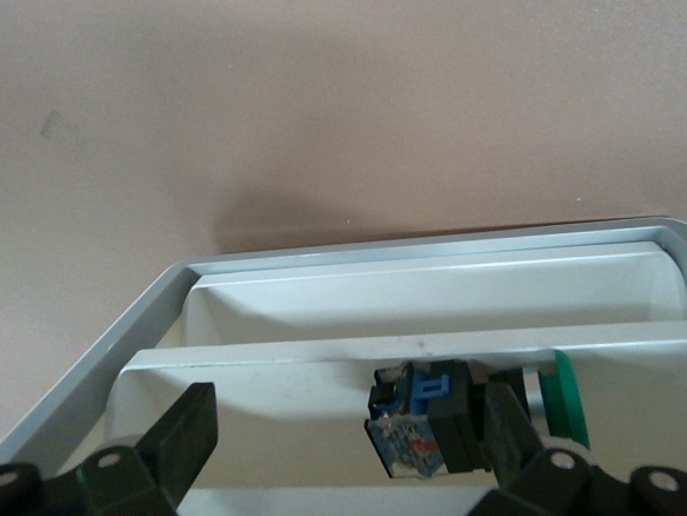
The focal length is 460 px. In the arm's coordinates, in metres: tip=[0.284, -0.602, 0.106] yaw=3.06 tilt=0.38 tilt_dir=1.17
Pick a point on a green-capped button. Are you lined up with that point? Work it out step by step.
Green-capped button: at (565, 397)
Spot straight below the gripper: (361, 368)
Gap right in the image ≈ 0.073 m
Gap up in the image ≈ 0.011 m, after correcting for the viewing angle (in raw pixels, the point is below the landing spot)
Image right, in the arm's axes = (cos(yaw), sin(yaw)) = (cos(3.06), sin(3.06)) = (-0.997, 0.082)
Image up, in the arm's axes = (-sin(yaw), cos(yaw)) = (-0.082, -0.997)
Move = gap right * image right + gap up * image up = 0.073 * (-0.997, 0.082) + 0.011 * (-0.082, -0.997) = (-0.074, -0.005) m
New position = tip + move = (0.284, -0.602) + (-0.074, -0.005) = (0.210, -0.607) m
Length of the move = sqrt((-0.074)^2 + (-0.005)^2) = 0.074 m
Lined up (within 0.02 m)? 0.074 >= 0.02, so no
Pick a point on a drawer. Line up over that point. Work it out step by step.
Drawer: at (424, 345)
Spot straight below the gripper: (361, 368)
Gap right in the image ≈ 0.025 m
Gap up in the image ≈ 0.012 m
Image right, in the arm's axes = (cos(yaw), sin(yaw)) = (cos(3.06), sin(3.06)) = (-0.997, 0.082)
Image up, in the arm's axes = (-sin(yaw), cos(yaw)) = (-0.082, -0.997)
Move = gap right * image right + gap up * image up = 0.025 * (-0.997, 0.082) + 0.012 * (-0.082, -0.997) = (-0.026, -0.010) m
New position = tip + move = (0.284, -0.602) + (-0.026, -0.010) = (0.258, -0.612) m
Length of the move = sqrt((-0.026)^2 + (-0.010)^2) = 0.028 m
Lined up before moving (within 0.02 m)? 0.028 >= 0.02, so no
